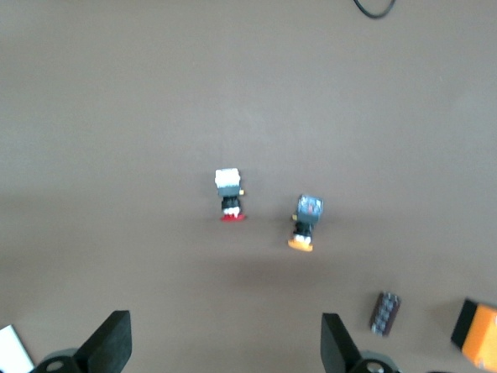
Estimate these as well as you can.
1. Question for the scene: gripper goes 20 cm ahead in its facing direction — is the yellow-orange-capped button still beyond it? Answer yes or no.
yes
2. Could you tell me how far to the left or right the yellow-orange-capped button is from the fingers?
9.6 cm right
